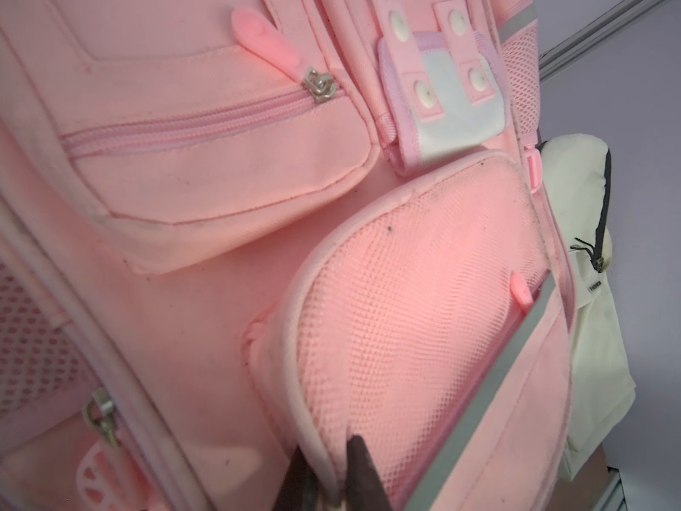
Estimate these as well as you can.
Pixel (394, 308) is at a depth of 11 centimeters.
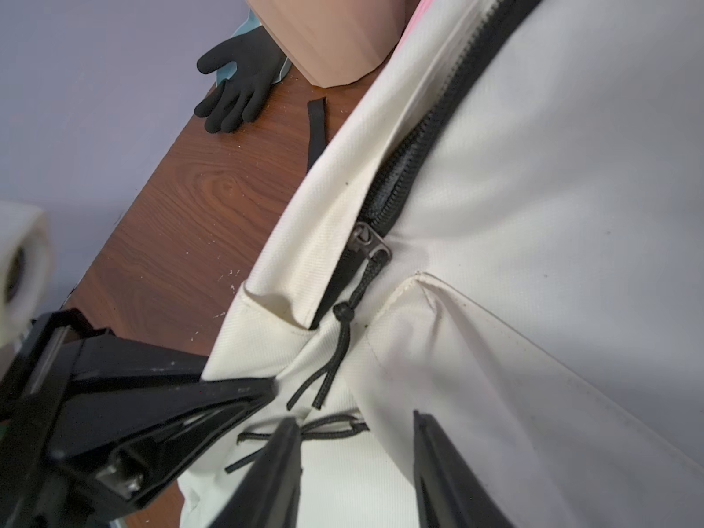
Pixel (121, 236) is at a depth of 46 centimeters.
